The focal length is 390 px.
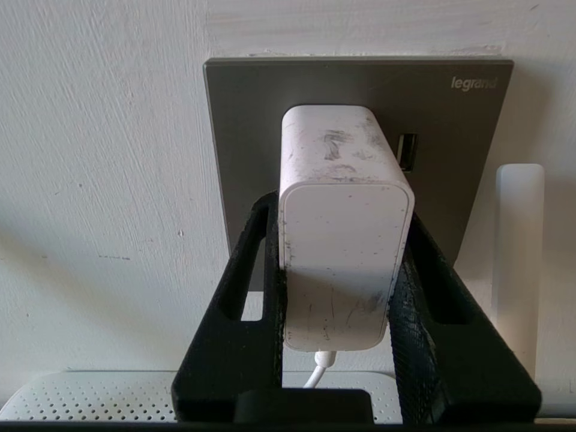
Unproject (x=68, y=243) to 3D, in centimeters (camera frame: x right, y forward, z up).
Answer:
(-9.3, 16.6, -1.2)

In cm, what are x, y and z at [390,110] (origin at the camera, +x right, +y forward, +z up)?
(3.1, 11.9, 3.2)

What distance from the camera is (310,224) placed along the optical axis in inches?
3.62

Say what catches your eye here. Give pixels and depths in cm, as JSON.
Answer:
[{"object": "adapter", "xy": [344, 240], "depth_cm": 9.4}, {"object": "socket", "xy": [249, 119], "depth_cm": 12.2}]

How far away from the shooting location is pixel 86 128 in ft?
0.45

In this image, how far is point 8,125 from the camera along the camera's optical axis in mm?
138

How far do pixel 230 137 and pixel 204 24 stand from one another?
33 millimetres

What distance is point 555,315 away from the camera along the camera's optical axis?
7.03 inches

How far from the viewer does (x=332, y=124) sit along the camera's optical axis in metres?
0.11

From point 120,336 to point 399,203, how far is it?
0.551 ft

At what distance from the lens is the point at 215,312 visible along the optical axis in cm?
8.1

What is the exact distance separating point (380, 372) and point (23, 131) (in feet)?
0.69

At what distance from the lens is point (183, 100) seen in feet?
0.42

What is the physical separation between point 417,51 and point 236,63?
5.4 centimetres

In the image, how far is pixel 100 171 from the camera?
0.15 meters

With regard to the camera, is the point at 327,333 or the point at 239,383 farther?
the point at 327,333

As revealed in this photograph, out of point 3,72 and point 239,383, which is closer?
point 239,383

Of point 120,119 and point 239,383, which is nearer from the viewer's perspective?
point 239,383
